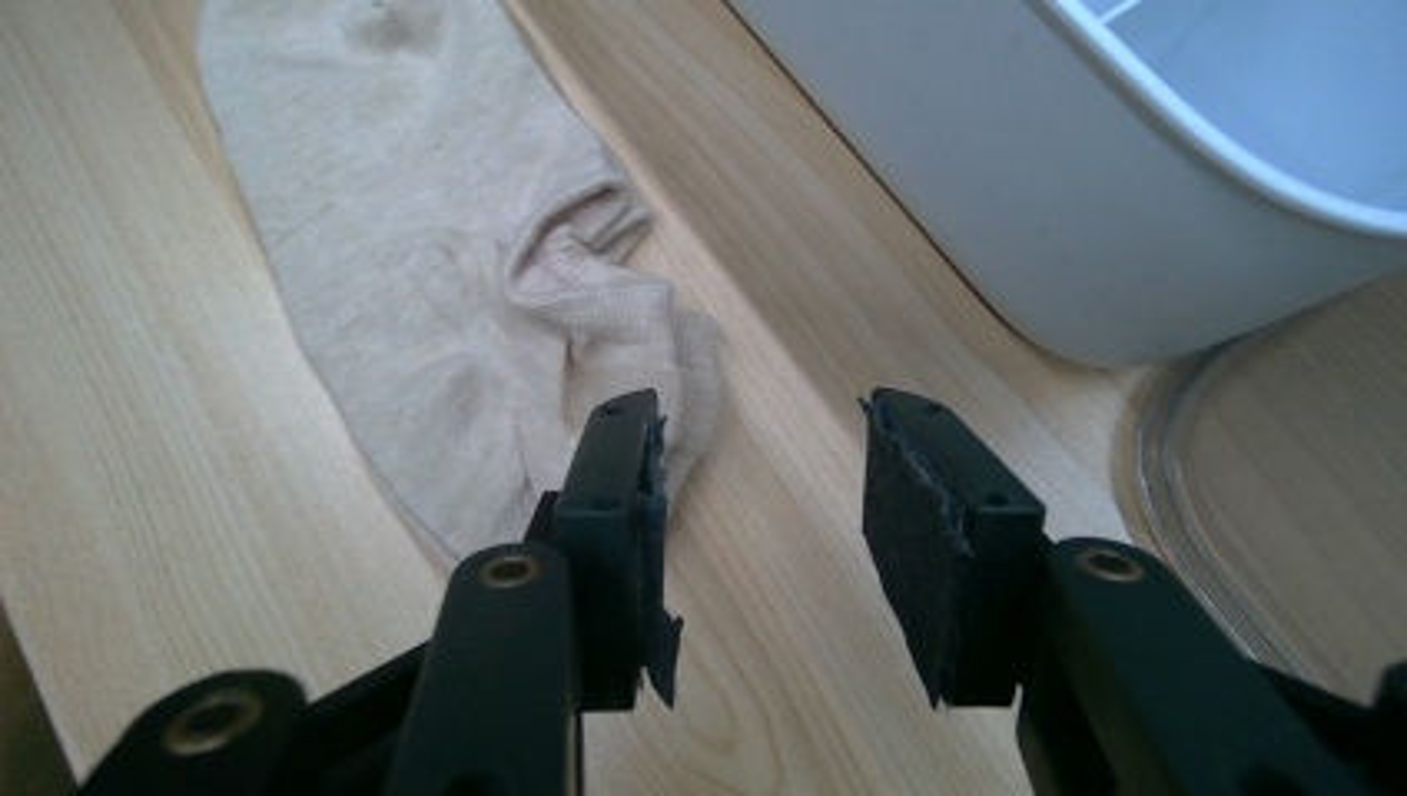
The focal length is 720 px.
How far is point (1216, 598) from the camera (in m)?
0.15
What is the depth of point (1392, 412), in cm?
16.3
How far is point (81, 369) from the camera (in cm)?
17.1
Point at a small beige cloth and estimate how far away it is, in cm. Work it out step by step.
Pixel: (446, 207)
Opposite edges: (295, 327), (604, 153)
Apparent span = sqrt((604 - 295)^2 + (327 - 153)^2) = 355 px
Physical span: about 8.6 cm
Depth = focal length * physical span / apparent span = 720 * 8.6 / 355 = 17.4 cm
